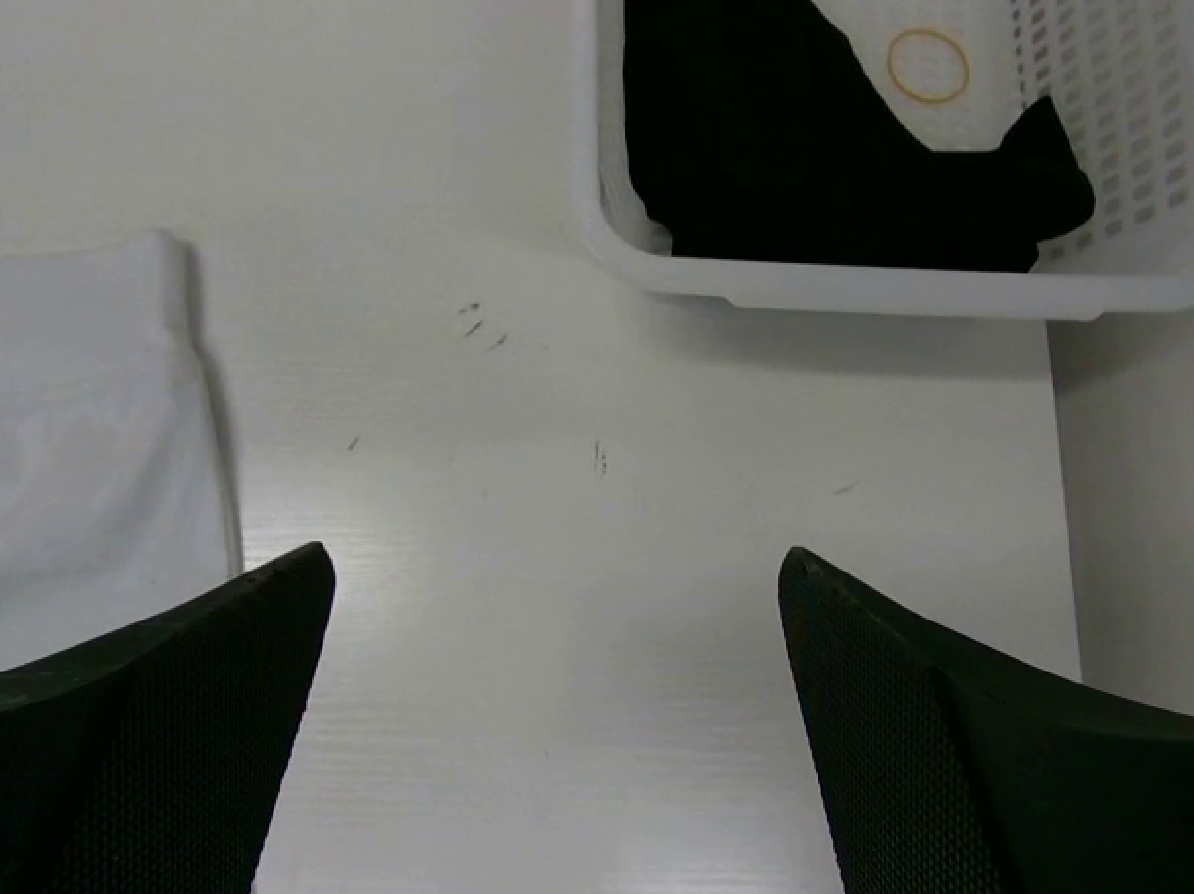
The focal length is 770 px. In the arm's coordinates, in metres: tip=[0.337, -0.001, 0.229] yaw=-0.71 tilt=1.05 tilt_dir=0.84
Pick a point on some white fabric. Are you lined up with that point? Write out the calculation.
White fabric: at (85, 514)
Spot straight below the gripper: (557, 588)
Offset right in the image ~ -0.219 m
Offset up in the image ~ 0.031 m
Image right, in the arm's axes = (cos(yaw), sin(yaw)) = (cos(-0.71), sin(-0.71)) = (0.758, -0.652)
Image up, in the arm's axes = (-sin(yaw), cos(yaw)) = (0.652, 0.758)
Move = offset right * image right + offset up * image up = -0.219 * (0.758, -0.652) + 0.031 * (0.652, 0.758) = (-0.146, 0.166) m
New position = tip + move = (0.337, -0.001) + (-0.146, 0.166) = (0.191, 0.165) m
Length of the move = sqrt((-0.146)**2 + 0.166**2) = 0.221 m
Lined up (within 0.02 m)? 0.221 >= 0.02, so no
